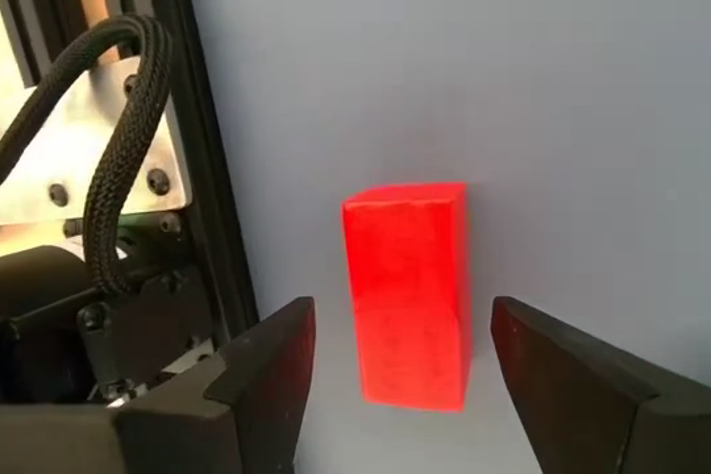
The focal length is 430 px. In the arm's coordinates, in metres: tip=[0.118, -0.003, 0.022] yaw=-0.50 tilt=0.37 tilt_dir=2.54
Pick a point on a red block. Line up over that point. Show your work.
Red block: at (406, 217)
Spot straight below the gripper: (412, 301)
Error right in the image ≈ -0.003 m
Error up in the image ≈ 0.024 m
Image right, in the arm's axes = (cos(yaw), sin(yaw)) = (cos(-0.50), sin(-0.50)) = (0.878, -0.479)
Image up, in the arm's axes = (-sin(yaw), cos(yaw)) = (0.479, 0.878)
Move = error right × image right + error up × image up = -0.003 × (0.878, -0.479) + 0.024 × (0.479, 0.878) = (0.009, 0.023) m
New position = tip + move = (0.118, -0.003) + (0.009, 0.023) = (0.127, 0.020) m
Distance to move = √(0.009² + 0.023²) = 0.025 m
Lined up before moving (within 0.02 m)? 0.025 ≥ 0.02, so no
